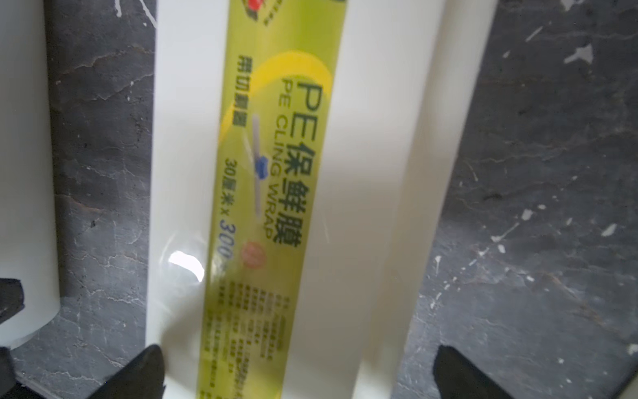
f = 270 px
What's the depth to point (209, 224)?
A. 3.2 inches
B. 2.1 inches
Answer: A
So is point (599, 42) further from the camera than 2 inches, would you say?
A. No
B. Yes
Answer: B
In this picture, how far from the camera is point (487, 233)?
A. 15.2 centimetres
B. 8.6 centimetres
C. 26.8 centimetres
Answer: A
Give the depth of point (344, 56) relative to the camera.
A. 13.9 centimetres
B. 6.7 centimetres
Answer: B
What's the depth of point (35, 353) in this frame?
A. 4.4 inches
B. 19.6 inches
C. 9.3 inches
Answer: C
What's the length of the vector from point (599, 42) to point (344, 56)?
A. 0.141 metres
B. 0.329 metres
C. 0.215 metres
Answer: A
